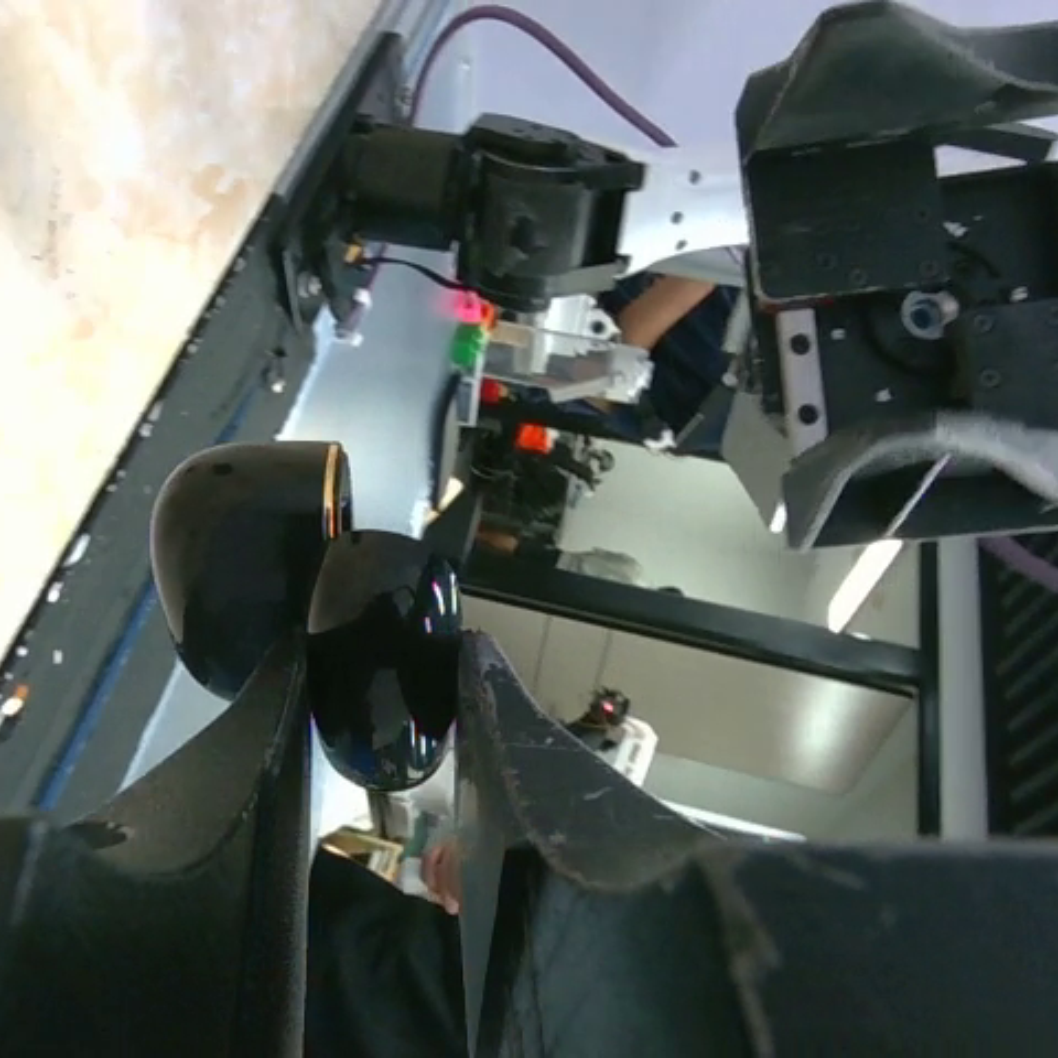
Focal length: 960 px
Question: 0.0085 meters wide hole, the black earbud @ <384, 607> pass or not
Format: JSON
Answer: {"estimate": false}

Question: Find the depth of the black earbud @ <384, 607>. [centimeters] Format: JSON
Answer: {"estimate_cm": 12.5}

